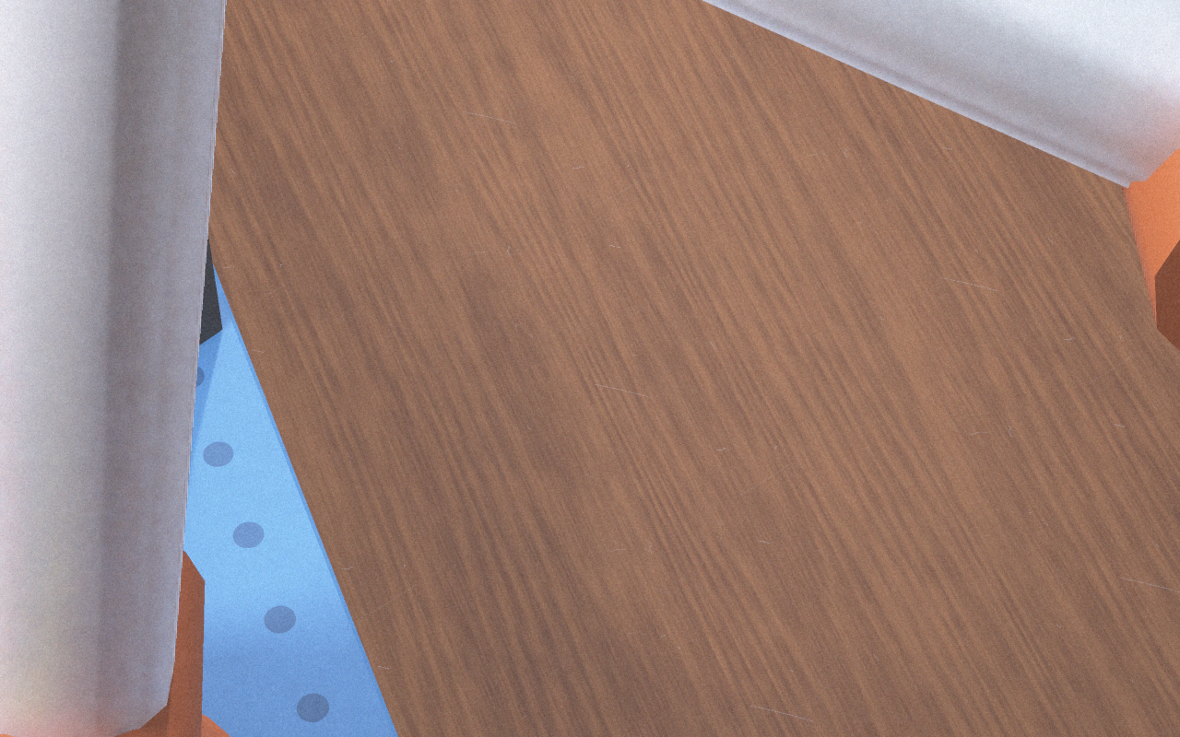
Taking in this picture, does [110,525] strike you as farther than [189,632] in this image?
No

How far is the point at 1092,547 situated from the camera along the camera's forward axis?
6.057 feet

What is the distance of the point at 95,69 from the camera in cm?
59.4

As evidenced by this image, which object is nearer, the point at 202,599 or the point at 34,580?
the point at 34,580

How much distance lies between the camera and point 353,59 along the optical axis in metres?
2.11

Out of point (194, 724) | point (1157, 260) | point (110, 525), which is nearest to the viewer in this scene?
point (1157, 260)

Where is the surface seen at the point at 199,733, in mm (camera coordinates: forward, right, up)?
(916, -141, -132)

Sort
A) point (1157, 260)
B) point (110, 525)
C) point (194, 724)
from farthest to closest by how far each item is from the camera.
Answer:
1. point (194, 724)
2. point (110, 525)
3. point (1157, 260)

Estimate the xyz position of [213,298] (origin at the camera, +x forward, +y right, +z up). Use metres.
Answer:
(1.165, -0.173, 0.032)

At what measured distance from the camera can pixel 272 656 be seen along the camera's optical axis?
108.8 cm

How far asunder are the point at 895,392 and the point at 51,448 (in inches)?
49.78

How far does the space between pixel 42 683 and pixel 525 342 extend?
1128 mm

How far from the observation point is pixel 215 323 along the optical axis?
118.0cm

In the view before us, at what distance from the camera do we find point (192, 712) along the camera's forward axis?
2.991 ft

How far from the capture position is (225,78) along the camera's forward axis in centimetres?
208.9

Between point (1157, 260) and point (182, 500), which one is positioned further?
point (182, 500)

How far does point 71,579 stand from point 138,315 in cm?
13.0

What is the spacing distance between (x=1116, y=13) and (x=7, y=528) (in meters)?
0.37

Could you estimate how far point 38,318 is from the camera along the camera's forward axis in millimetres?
669

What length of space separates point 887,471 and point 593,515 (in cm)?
22.2

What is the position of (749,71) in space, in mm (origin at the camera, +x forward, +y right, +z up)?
(2110, 133, 248)

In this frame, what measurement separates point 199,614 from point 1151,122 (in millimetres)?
471

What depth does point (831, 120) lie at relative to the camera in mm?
2081
